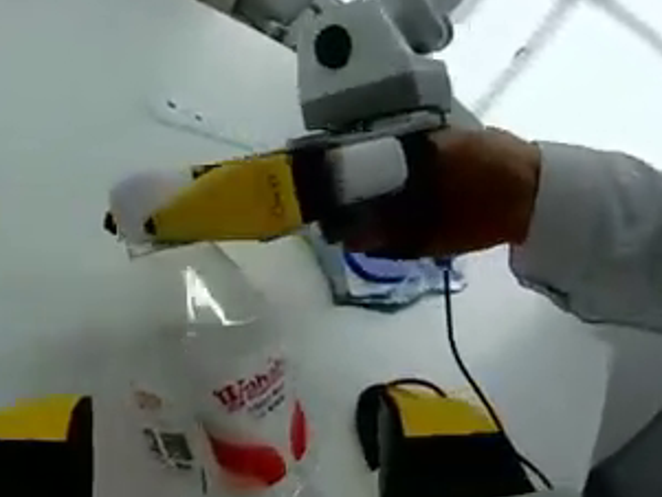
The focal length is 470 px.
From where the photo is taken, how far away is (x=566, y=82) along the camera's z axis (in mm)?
2322

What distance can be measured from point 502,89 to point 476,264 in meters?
2.105

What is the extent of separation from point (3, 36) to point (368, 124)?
353mm

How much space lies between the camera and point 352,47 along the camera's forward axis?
0.214 m

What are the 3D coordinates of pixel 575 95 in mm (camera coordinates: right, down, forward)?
(1440, -802, 2292)

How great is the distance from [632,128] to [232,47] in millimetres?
2282

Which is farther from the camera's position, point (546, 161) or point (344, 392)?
point (344, 392)

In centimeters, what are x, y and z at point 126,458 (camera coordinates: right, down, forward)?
(-8.7, 9.9, 18.1)

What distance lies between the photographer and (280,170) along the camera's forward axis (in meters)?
0.150

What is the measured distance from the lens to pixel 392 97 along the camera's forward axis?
211mm

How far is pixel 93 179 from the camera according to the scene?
0.290 meters

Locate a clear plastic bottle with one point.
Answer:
(232, 432)

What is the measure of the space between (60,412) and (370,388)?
0.283 meters

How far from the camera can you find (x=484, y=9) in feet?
8.597

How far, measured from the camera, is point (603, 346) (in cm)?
152.5

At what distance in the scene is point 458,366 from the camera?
494mm

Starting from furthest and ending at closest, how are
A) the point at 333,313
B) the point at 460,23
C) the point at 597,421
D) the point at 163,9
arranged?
the point at 460,23 > the point at 597,421 > the point at 163,9 > the point at 333,313

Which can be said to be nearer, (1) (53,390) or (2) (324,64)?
(1) (53,390)
